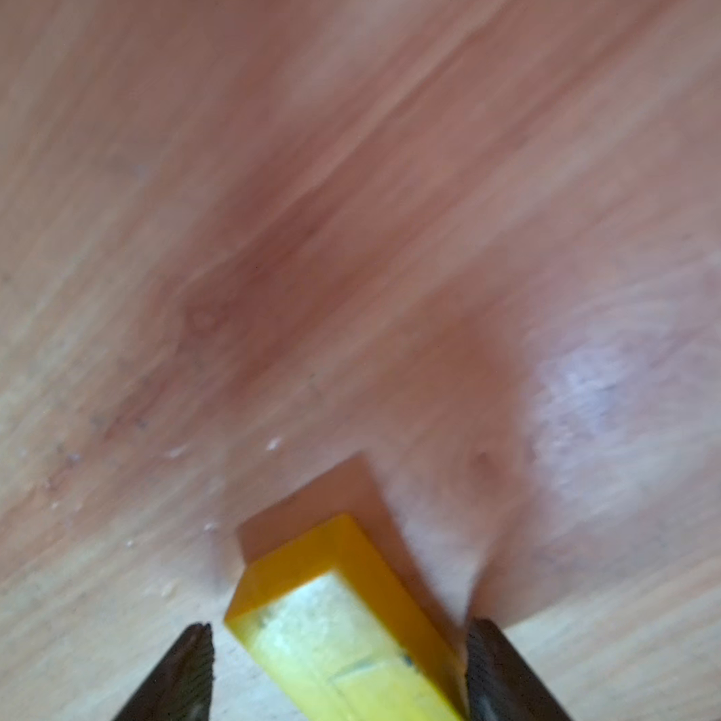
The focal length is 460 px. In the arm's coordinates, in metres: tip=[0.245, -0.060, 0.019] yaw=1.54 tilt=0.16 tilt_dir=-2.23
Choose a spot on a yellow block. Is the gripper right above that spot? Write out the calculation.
Yellow block: pixel (325, 620)
Where the gripper would land: (345, 648)
Offset right in the image ≈ -0.003 m
Offset up in the image ≈ 0.012 m
Image right, in the arm's axes = (cos(yaw), sin(yaw)) = (cos(1.54), sin(1.54)) = (0.031, 1.000)
Image up, in the arm's axes = (-sin(yaw), cos(yaw)) = (-1.000, 0.031)
Move = offset right · image right + offset up · image up = -0.003 · (0.031, 1.000) + 0.012 · (-1.000, 0.031) = (-0.012, -0.003) m
New position = tip + move = (0.245, -0.060) + (-0.012, -0.003) = (0.233, -0.063) m
Distance to move = √((-0.012)² + (-0.003)²) = 0.012 m
Lined up (within 0.02 m)? 0.012 < 0.02, so yes
